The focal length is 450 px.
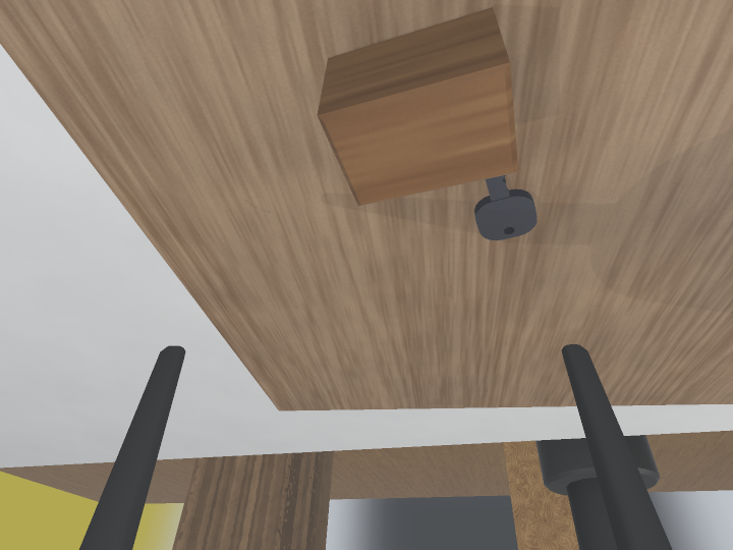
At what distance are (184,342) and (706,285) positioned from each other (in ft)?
0.853

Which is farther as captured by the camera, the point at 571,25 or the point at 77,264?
the point at 77,264

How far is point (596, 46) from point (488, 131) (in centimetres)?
4.4

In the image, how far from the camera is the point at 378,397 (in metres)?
0.306

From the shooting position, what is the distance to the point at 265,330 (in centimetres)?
24.2

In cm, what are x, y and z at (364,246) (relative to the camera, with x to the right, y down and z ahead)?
(-0.1, -1.2, 18.6)

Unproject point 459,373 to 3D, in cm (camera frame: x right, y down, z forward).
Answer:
(5.6, 5.9, 27.3)

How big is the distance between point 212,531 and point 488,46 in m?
2.078

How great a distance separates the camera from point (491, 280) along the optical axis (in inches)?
7.90

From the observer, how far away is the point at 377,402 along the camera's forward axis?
1.027 feet

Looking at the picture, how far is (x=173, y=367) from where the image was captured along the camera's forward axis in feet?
0.381

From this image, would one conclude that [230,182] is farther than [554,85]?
Yes

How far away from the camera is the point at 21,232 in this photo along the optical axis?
0.189 m

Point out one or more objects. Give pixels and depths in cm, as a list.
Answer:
- key [505,211]: 16.3 cm
- block [421,110]: 10.3 cm

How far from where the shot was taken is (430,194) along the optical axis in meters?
0.163

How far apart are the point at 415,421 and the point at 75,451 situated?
13.29 inches

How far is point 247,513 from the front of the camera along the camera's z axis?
5.836 ft

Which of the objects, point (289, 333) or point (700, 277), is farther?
point (289, 333)
